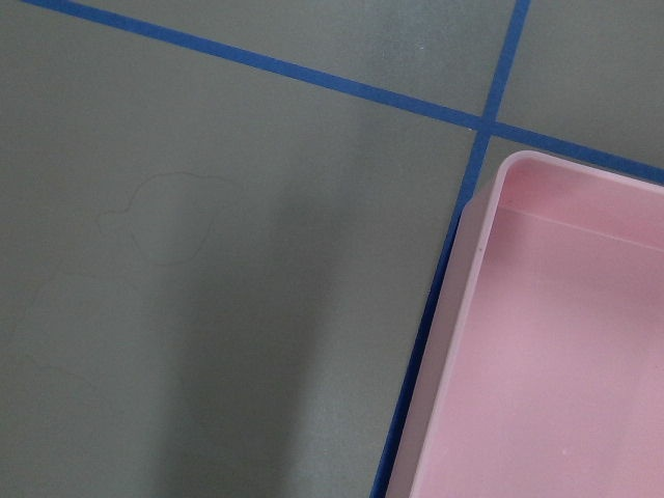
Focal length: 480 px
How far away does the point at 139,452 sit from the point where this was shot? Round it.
Depth: 34 cm.

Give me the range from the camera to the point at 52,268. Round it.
Around 34 cm.

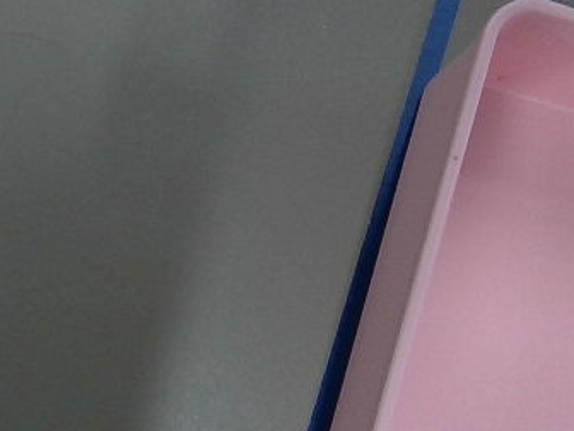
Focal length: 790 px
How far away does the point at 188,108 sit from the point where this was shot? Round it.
Depth: 34 cm.

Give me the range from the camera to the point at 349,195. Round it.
Around 34 cm.

